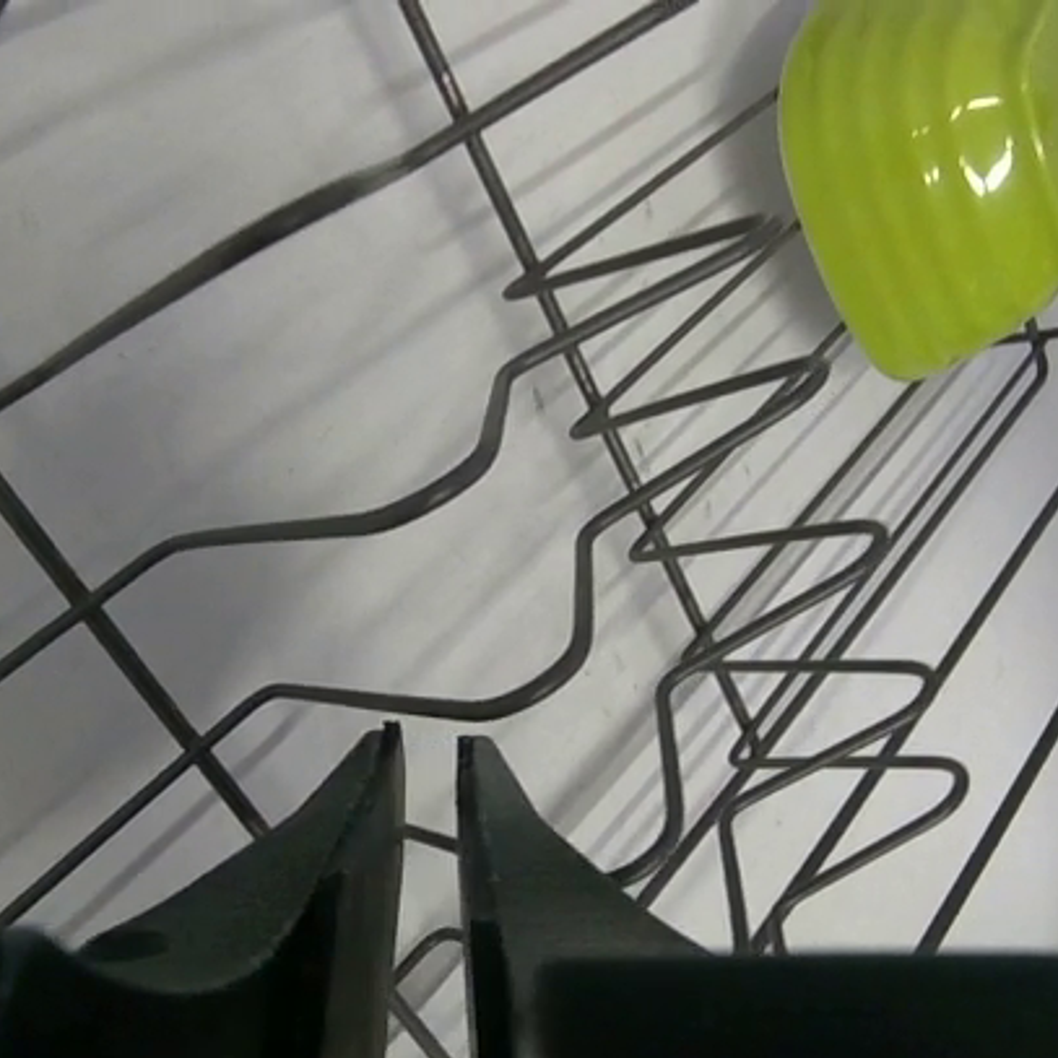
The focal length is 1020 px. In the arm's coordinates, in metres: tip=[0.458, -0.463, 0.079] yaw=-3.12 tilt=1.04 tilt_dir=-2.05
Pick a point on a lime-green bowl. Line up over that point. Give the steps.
Lime-green bowl: pixel (965, 136)
Going straight down, the gripper lands at: (249, 716)
Error right in the picture ~ 0.142 m
Error up in the picture ~ 0.129 m
Picture right, in the arm's axes = (cos(yaw), sin(yaw)) = (cos(-3.12), sin(-3.12)) = (-1.000, -0.022)
Picture up, in the arm's axes = (-sin(yaw), cos(yaw)) = (0.022, -1.000)
Move = error right * picture right + error up * picture up = 0.142 * (-1.000, -0.022) + 0.129 * (0.022, -1.000) = (-0.139, -0.132) m
Target = tip + move = (0.458, -0.463) + (-0.139, -0.132) = (0.319, -0.595) m
Distance to move = sqrt((-0.139)**2 + (-0.132)**2) = 0.192 m
Lined up to begin with (within 0.02 m)? 0.192 >= 0.02, so no
